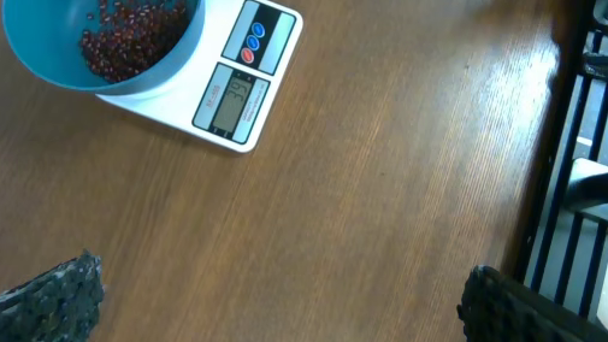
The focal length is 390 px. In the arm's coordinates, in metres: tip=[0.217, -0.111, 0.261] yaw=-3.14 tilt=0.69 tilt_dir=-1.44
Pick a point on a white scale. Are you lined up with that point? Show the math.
White scale: pixel (242, 80)
Spot straight below the gripper: (316, 248)
Offset right in the picture ≈ -0.070 m
Offset up in the picture ≈ 0.157 m
Picture right, in the arm's axes = (cos(yaw), sin(yaw)) = (cos(-3.14), sin(-3.14)) = (-1.000, -0.002)
Picture up, in the arm's axes = (-sin(yaw), cos(yaw)) = (0.002, -1.000)
Move = offset right × picture right + offset up × picture up = -0.070 × (-1.000, -0.002) + 0.157 × (0.002, -1.000) = (0.070, -0.157) m
Target = tip + move = (0.217, -0.111) + (0.070, -0.157) = (0.287, -0.268) m
Length of the move = √(0.070² + (-0.157)²) = 0.172 m
Lined up (within 0.02 m)? 0.172 ≥ 0.02, so no
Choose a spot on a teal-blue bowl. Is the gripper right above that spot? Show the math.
Teal-blue bowl: pixel (100, 6)
Spot straight below the gripper: (316, 248)
Offset right in the picture ≈ -0.209 m
Offset up in the picture ≈ 0.227 m
Picture right, in the arm's axes = (cos(yaw), sin(yaw)) = (cos(-3.14), sin(-3.14)) = (-1.000, -0.002)
Picture up, in the arm's axes = (-sin(yaw), cos(yaw)) = (0.002, -1.000)
Move = offset right × picture right + offset up × picture up = -0.209 × (-1.000, -0.002) + 0.227 × (0.002, -1.000) = (0.209, -0.227) m
Target = tip + move = (0.217, -0.111) + (0.209, -0.227) = (0.426, -0.338) m
Length of the move = √(0.209² + (-0.227)²) = 0.309 m
Lined up (within 0.02 m)? 0.309 ≥ 0.02, so no
